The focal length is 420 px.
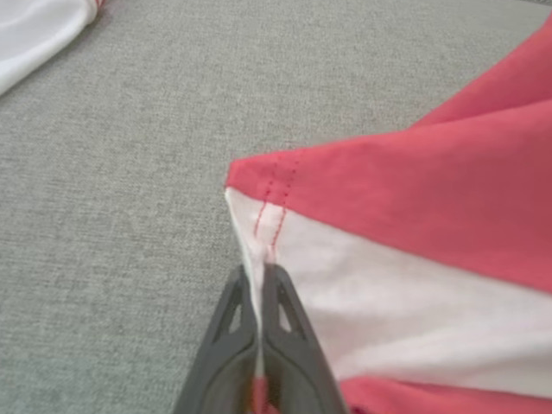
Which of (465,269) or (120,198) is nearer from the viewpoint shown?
(465,269)

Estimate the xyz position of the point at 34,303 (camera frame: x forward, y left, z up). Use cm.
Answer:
(11.5, 6.8, -2.7)

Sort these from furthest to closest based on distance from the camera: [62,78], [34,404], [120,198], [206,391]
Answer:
[62,78] > [120,198] > [34,404] > [206,391]

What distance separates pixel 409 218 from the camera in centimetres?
11.9

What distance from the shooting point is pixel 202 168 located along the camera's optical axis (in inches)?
6.06

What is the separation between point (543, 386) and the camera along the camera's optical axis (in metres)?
0.103

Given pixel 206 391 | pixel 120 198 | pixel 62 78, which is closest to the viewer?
pixel 206 391

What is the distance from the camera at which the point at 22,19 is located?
18.5 centimetres

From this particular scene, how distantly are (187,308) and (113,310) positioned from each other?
0.068 ft

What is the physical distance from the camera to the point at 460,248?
11.8 centimetres

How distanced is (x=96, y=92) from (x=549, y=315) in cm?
17.7

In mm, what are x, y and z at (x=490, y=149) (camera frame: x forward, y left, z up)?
(113, -56, 15)

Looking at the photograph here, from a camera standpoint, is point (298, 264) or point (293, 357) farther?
point (298, 264)

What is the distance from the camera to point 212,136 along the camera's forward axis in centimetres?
16.5

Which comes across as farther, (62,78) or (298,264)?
(62,78)

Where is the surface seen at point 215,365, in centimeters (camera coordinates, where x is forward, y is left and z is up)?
(7.2, 1.1, -2.8)

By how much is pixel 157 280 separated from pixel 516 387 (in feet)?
0.331

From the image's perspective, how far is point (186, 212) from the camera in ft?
0.460

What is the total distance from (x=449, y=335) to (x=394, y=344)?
15 mm

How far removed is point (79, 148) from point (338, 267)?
0.344 ft

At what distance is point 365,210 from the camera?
11.9cm

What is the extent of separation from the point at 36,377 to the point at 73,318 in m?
0.018

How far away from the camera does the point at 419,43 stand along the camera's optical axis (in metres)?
0.235
